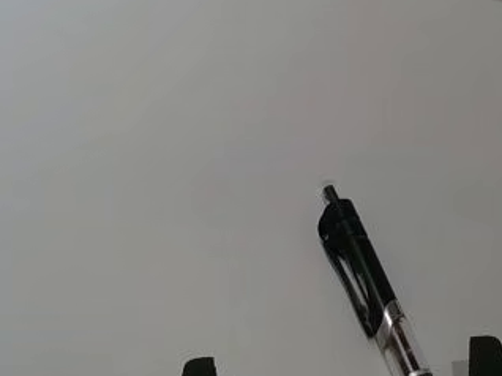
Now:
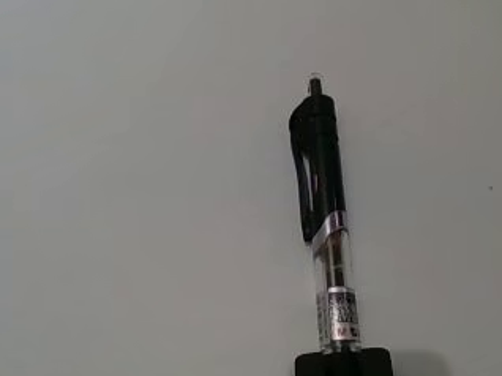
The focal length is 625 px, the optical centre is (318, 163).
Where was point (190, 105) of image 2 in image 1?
[288, 191]
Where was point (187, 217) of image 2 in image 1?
[288, 299]
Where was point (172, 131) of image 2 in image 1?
[273, 216]
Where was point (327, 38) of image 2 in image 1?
[415, 131]
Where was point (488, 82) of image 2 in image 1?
out of view
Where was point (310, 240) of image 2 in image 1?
moved
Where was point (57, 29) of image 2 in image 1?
[164, 116]
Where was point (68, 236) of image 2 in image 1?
[177, 314]
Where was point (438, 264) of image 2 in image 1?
out of view
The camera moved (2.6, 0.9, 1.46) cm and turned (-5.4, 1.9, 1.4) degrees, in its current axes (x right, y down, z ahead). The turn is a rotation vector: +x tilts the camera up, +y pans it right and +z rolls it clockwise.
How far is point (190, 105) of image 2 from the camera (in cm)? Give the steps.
Same point in image 1: (288, 191)
Lens distortion: small
With the camera's turn undone = (288, 191) rotated by (5.4, -1.9, -1.4) degrees = (267, 133)
Parallax in x = 267 − 190 = 77 px
Pixels from centre = 267 − 318 = -51 px
Depth = (focal length × move right − pixels from centre × move ahead) / parallax = (625 × 2.6 − (-51) × 1.46) / 77 = (1625 − (-74.46)) / 77 = 1699.46 / 77 = 22.1 cm
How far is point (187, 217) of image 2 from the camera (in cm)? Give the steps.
Same point in image 1: (288, 299)
Lens distortion: small
With the camera's turn undone = (288, 299) rotated by (5.4, -1.9, -1.4) degrees = (270, 240)
Parallax in x = 270 − 187 = 83 px
Pixels from centre = 270 − 318 = -48 px
Depth = (focal length × move right − pixels from centre × move ahead) / parallax = (625 × 2.6 − (-48) × 1.46) / 83 = (1625 − (-70.08)) / 83 = 1695.08 / 83 = 20.4 cm
